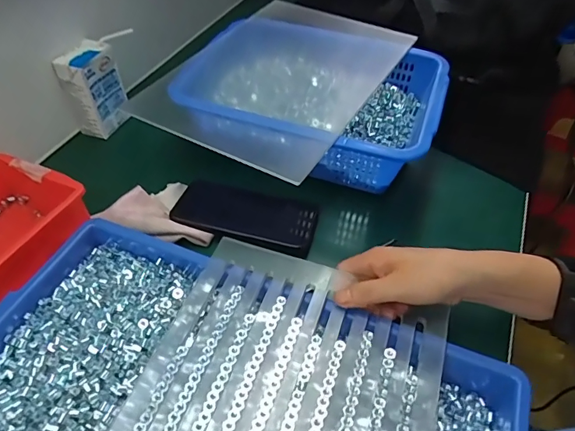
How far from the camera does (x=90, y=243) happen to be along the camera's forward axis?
1.437ft

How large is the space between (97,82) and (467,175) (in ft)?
1.59

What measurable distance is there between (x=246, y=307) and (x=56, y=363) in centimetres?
16.9

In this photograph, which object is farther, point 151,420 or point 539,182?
point 539,182

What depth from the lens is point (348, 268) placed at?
390 millimetres

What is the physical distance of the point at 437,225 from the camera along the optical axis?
0.61m

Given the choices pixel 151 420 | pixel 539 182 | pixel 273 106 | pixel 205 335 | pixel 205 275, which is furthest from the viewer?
pixel 539 182

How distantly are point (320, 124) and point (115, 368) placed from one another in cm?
34.8

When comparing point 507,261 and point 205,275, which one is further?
point 205,275

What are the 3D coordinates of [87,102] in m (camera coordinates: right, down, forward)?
(-0.256, -0.145, 0.555)

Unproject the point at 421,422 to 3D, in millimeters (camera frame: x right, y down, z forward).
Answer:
(103, 160, 333)

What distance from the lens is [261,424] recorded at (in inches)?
13.46

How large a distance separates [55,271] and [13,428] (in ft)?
0.45

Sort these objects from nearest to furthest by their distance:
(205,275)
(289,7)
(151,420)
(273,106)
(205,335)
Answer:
(151,420), (205,335), (205,275), (273,106), (289,7)

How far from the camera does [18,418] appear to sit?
33.6 cm

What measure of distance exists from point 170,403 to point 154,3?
860 millimetres

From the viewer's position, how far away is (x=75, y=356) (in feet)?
1.22

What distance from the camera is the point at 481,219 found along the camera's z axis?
0.59m

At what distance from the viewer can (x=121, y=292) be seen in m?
0.40

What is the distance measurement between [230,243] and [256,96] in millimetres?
226

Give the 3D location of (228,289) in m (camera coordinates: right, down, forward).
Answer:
(-0.055, 0.069, 0.397)

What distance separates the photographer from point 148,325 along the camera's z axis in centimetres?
38.5

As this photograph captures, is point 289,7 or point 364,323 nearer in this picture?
point 364,323
